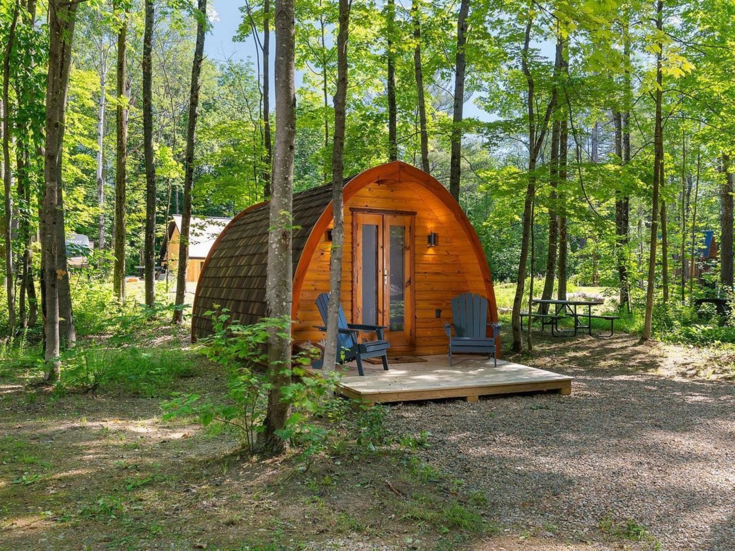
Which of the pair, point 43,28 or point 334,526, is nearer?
point 334,526

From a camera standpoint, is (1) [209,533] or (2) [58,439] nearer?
(1) [209,533]

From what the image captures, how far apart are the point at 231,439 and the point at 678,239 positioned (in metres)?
15.3

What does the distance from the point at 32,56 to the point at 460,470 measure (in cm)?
710

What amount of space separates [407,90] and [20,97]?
8119mm

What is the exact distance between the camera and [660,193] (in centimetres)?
999

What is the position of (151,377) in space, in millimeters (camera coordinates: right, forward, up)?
(-2552, 6512, -1206)

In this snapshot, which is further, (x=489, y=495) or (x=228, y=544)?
(x=489, y=495)

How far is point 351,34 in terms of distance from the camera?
11.8 meters

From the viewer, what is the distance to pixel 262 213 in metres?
8.98

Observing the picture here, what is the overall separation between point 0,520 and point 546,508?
291 cm

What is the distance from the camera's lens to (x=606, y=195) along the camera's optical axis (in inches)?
338

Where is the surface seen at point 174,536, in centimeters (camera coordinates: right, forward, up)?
(-93, 264, -125)

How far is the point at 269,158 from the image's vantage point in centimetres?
1282

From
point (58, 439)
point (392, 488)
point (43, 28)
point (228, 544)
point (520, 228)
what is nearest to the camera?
point (228, 544)

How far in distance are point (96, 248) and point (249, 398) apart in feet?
88.2

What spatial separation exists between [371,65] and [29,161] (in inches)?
334

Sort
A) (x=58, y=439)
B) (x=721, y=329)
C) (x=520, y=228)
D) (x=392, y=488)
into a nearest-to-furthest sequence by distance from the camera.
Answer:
(x=392, y=488) < (x=58, y=439) < (x=721, y=329) < (x=520, y=228)

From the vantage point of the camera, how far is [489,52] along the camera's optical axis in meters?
8.80

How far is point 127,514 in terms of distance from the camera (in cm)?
288

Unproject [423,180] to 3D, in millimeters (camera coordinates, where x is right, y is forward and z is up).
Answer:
(785, 7719, 1329)

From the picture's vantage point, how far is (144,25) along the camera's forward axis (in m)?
12.6

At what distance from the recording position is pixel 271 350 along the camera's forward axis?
12.3 feet
